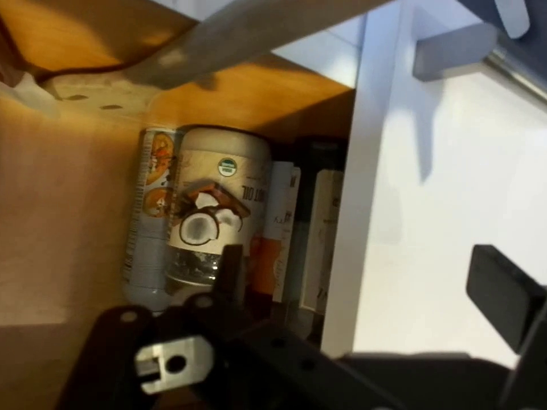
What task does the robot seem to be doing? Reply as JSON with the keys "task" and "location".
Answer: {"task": "reaching for or placing an item among stored groceries", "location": "open drawer"}
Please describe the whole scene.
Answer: The camera looks down into an open wooden drawer with a white front. A few containers and packages sit together near the front of the drawer, including a jar with a coconut on its label. Dark gripper parts show along the bottom of the view, and the inside of the drawer is partly in shadow.
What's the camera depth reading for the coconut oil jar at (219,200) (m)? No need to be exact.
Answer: 0.31
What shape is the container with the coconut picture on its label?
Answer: Cylindrical, with a round lid
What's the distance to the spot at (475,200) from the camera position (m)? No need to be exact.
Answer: 0.23
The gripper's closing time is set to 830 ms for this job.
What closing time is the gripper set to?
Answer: 830 ms
